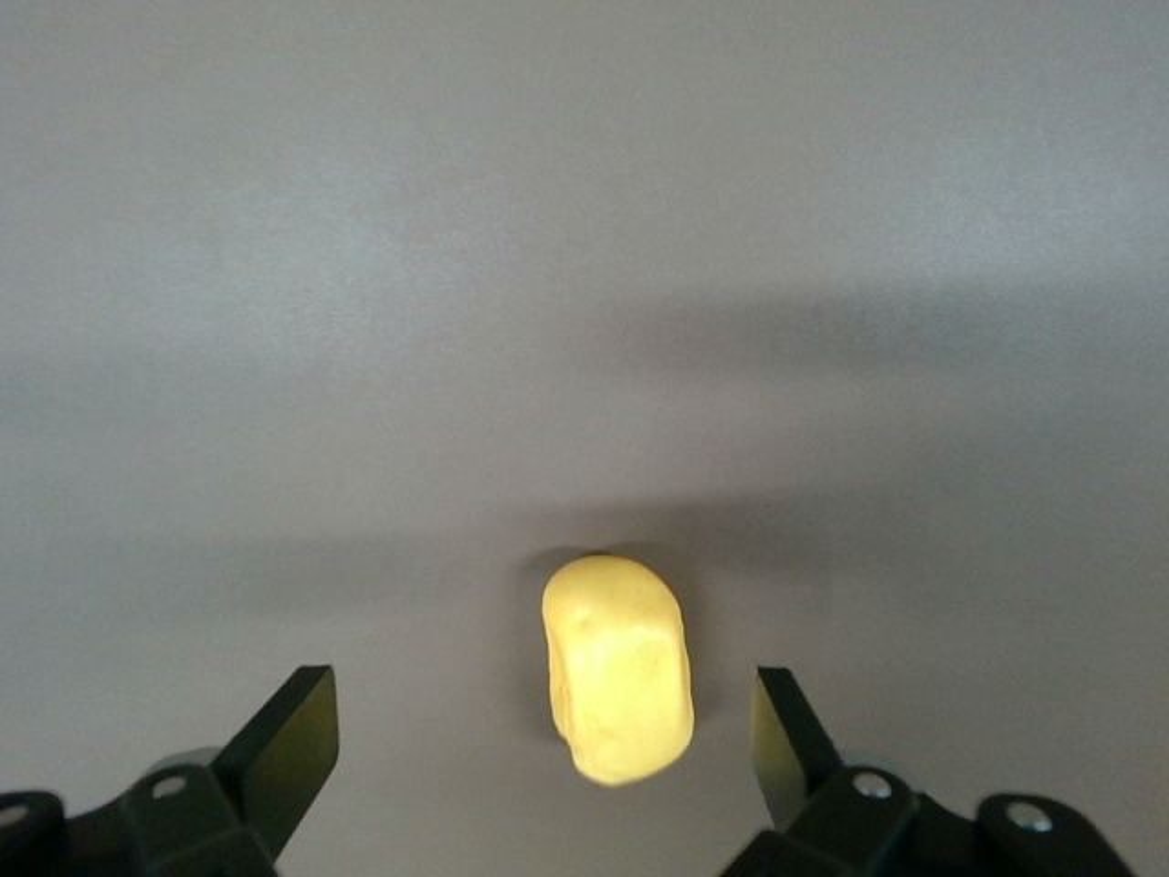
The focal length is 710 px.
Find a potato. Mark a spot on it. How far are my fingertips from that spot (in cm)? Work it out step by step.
Where the fingertips would meet: pixel (545, 714), depth ~ 16.4 cm
Potato: pixel (620, 671), depth ~ 23.0 cm
Ahead = object depth - fingertip depth = 23.0 - 16.4 = 6.6 cm
Right of the fingertips ~ 2.0 cm
Down from the fingertips ~ 1.1 cm
Straight-line distance = sqrt(ahead**2 + right**2 + down**2) = sqrt(6.6**2 + 2.0**2 + 1.1**2) = 7.0 cm
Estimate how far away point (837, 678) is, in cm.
29.0
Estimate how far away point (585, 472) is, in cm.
27.8
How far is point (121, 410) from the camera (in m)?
0.28
